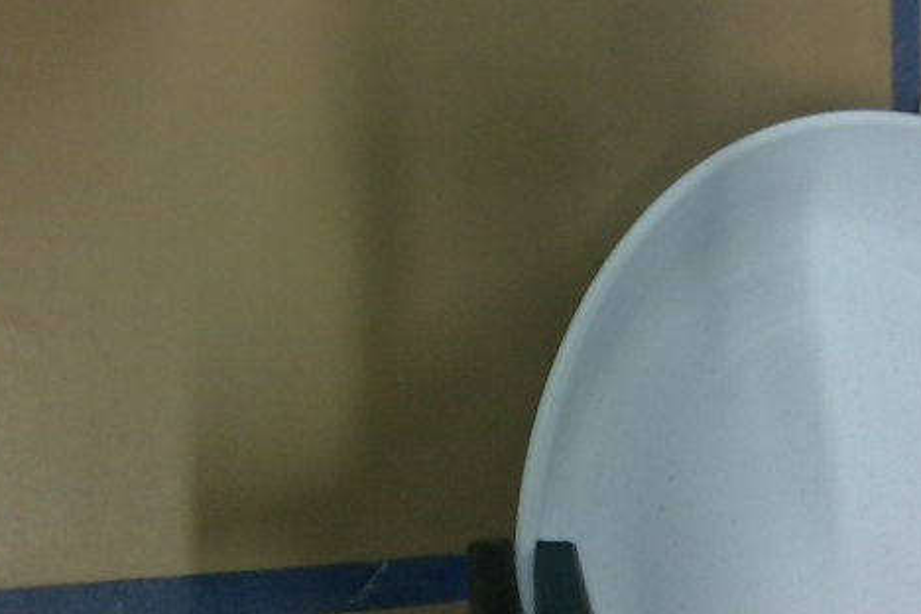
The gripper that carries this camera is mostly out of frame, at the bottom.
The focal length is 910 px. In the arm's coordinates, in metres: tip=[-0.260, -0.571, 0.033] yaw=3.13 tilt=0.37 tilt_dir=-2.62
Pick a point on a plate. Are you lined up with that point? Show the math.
Plate: pixel (801, 455)
Going straight down, the gripper lands at: (459, 555)
Offset right in the image ≈ 0.084 m
Offset up in the image ≈ 0.016 m
Image right, in the arm's axes = (cos(yaw), sin(yaw)) = (cos(3.13), sin(3.13)) = (-1.000, 0.012)
Image up, in the arm's axes = (-sin(yaw), cos(yaw)) = (-0.012, -1.000)
Move = offset right × image right + offset up × image up = 0.084 × (-1.000, 0.012) + 0.016 × (-0.012, -1.000) = (-0.084, -0.015) m
Goal = tip + move = (-0.260, -0.571) + (-0.084, -0.015) = (-0.344, -0.586) m
Distance to move = √((-0.084)² + (-0.015)²) = 0.085 m
Lined up (within 0.02 m)? 0.085 ≥ 0.02, so no
